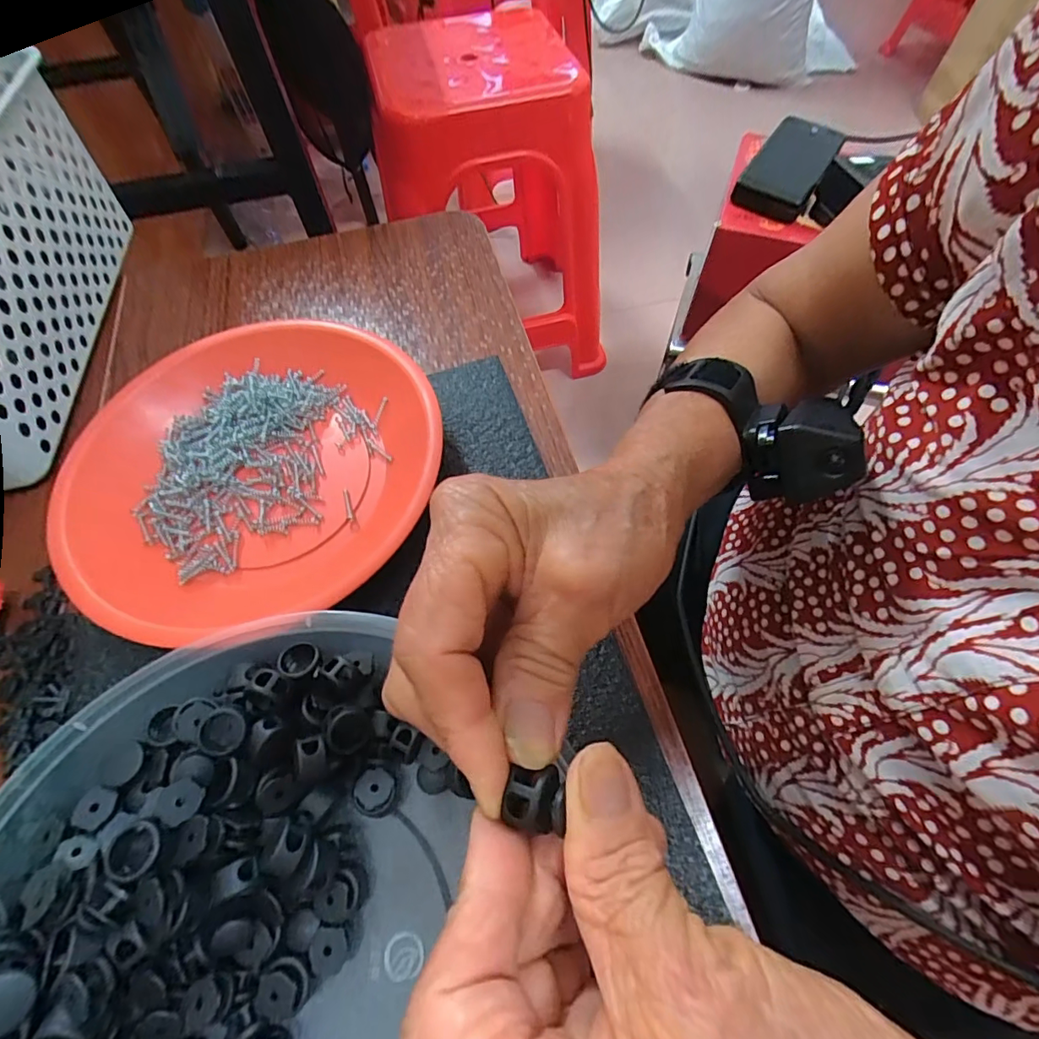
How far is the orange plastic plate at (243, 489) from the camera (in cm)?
26.8
